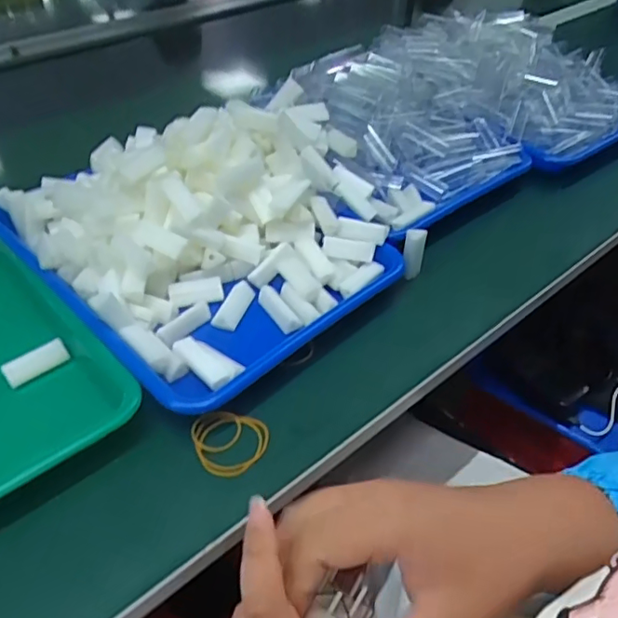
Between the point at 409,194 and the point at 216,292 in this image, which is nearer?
the point at 216,292

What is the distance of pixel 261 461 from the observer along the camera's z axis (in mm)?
379

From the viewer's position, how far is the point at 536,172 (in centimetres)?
62.0

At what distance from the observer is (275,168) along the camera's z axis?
53.5cm

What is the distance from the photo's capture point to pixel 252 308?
482mm

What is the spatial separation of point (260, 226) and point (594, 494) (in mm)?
340

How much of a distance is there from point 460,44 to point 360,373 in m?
0.424

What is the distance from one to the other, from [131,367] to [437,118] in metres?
0.431

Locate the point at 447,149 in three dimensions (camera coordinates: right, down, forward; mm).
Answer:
(148, -171, 607)

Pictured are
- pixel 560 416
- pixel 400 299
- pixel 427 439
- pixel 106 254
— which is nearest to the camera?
pixel 106 254

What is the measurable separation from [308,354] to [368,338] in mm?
65

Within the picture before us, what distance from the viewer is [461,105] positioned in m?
0.657

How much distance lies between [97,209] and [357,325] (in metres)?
0.240

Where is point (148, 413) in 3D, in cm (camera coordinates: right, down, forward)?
(-11.3, 7.4, 39.4)

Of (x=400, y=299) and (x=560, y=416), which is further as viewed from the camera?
(x=560, y=416)

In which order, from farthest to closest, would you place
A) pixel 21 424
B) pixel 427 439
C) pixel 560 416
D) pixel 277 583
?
1. pixel 560 416
2. pixel 427 439
3. pixel 21 424
4. pixel 277 583

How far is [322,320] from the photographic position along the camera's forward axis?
1.456ft

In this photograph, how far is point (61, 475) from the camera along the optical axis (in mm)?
368

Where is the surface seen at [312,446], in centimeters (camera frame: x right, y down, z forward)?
(0.2, 9.9, 39.9)

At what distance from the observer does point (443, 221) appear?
0.563m

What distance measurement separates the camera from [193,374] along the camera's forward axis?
0.419m

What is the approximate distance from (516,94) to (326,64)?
23.1 centimetres

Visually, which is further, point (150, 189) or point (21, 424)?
point (150, 189)
